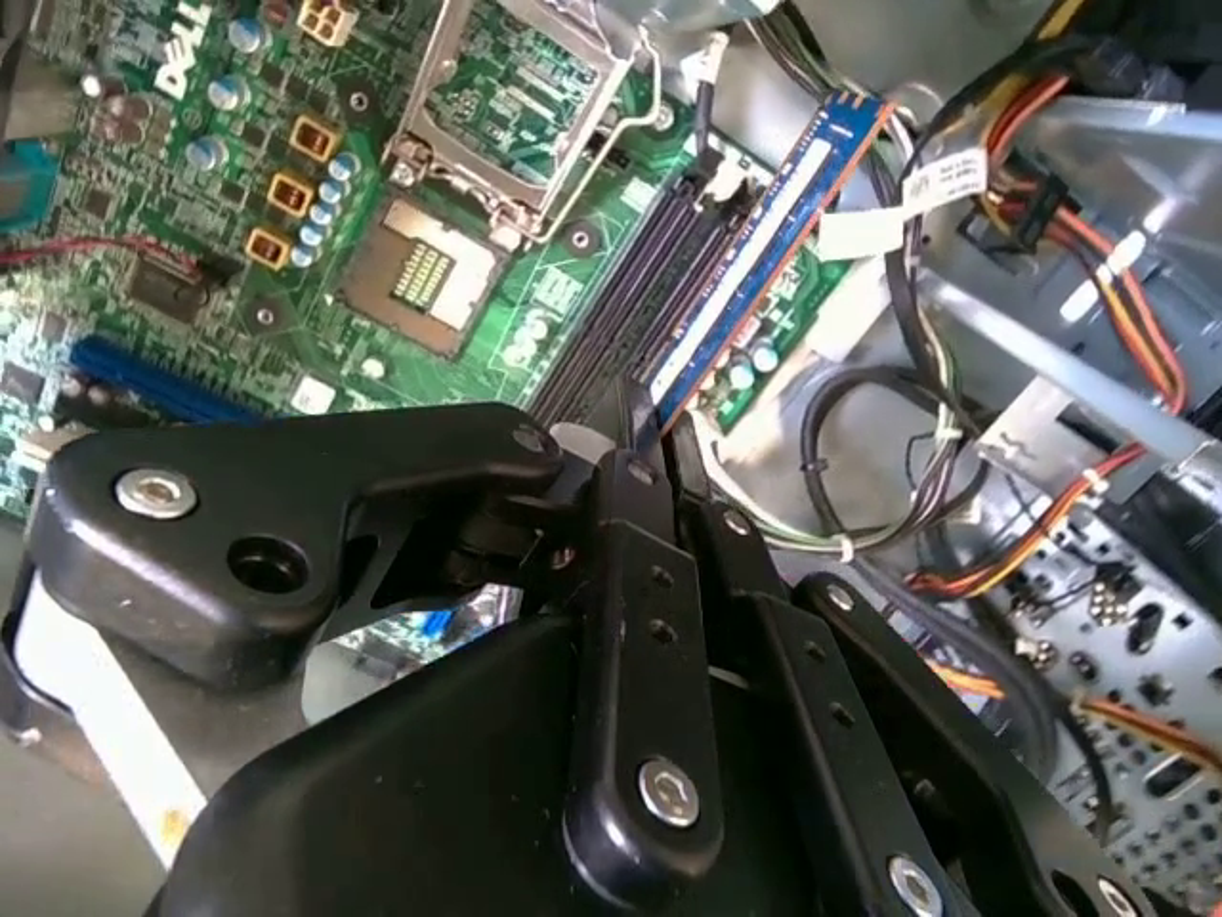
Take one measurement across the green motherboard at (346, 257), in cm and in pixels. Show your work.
Real size ≈ 18.0 cm
Endpoints: (39, 257), (613, 257)
Apparent size = 613 - 39 = 574 px
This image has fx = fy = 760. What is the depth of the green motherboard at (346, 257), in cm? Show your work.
Distance = focal length · real size / apparent size = 760 · 18.0 / 574 = 23.8 cm
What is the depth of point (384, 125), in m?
0.221
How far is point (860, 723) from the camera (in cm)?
8.3
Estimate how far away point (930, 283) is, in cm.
22.5
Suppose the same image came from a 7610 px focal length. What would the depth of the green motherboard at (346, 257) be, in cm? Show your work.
Distance = focal length · real size / apparent size = 7610 · 18.0 / 574 = 238.6 cm
